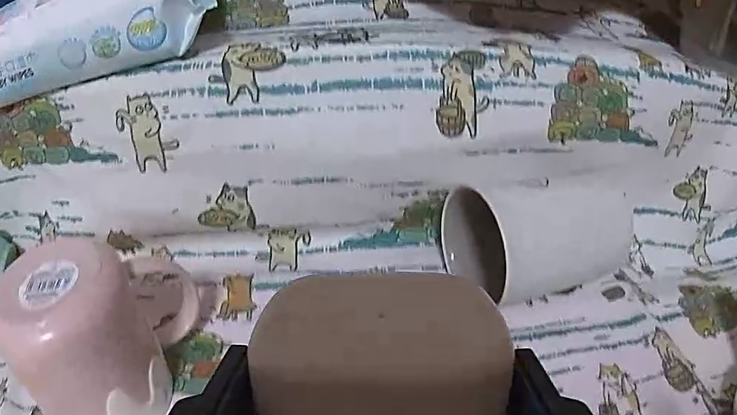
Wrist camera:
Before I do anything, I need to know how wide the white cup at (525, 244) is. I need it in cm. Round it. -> Approximately 7 cm
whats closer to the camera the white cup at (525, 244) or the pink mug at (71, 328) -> The pink mug
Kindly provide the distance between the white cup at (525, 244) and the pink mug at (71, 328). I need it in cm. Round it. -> Approximately 23 cm
